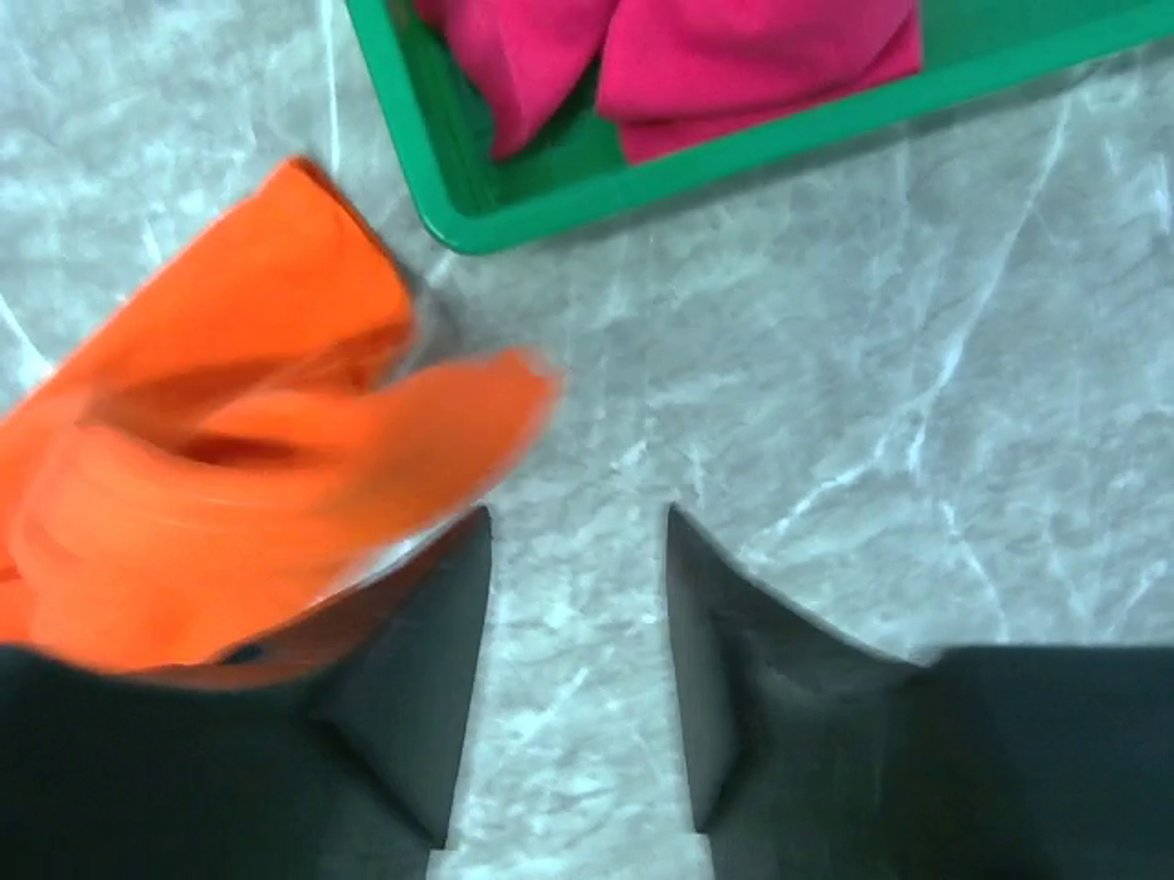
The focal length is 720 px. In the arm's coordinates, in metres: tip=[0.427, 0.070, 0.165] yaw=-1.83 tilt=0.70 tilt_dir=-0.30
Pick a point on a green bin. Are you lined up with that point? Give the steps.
Green bin: at (553, 209)
Spot straight below the gripper: (579, 416)
Error right in the picture ≈ -0.008 m
Error up in the picture ≈ 0.076 m
Picture right, in the arm's axes = (cos(yaw), sin(yaw)) = (cos(-1.83), sin(-1.83)) = (-0.256, -0.967)
Picture up, in the arm's axes = (-sin(yaw), cos(yaw)) = (0.967, -0.256)
Move = error right · picture right + error up · picture up = -0.008 · (-0.256, -0.967) + 0.076 · (0.967, -0.256) = (0.076, -0.012) m
Goal = tip + move = (0.427, 0.070) + (0.076, -0.012) = (0.503, 0.058) m
Length of the move = √(0.076² + (-0.012)²) = 0.077 m
Lined up (within 0.02 m)? 0.077 ≥ 0.02, so no
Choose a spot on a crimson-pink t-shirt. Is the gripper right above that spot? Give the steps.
Crimson-pink t-shirt: at (716, 55)
Spot straight below the gripper: (579, 416)
Error right in the picture ≈ 0.045 m
Error up in the picture ≈ 0.125 m
Picture right, in the arm's axes = (cos(yaw), sin(yaw)) = (cos(-1.83), sin(-1.83)) = (-0.256, -0.967)
Picture up, in the arm's axes = (-sin(yaw), cos(yaw)) = (0.967, -0.256)
Move = error right · picture right + error up · picture up = 0.045 · (-0.256, -0.967) + 0.125 · (0.967, -0.256) = (0.109, -0.076) m
Goal = tip + move = (0.427, 0.070) + (0.109, -0.076) = (0.536, -0.006) m
Length of the move = √(0.109² + (-0.076)²) = 0.133 m
Lined up (within 0.02 m)? 0.133 ≥ 0.02, so no
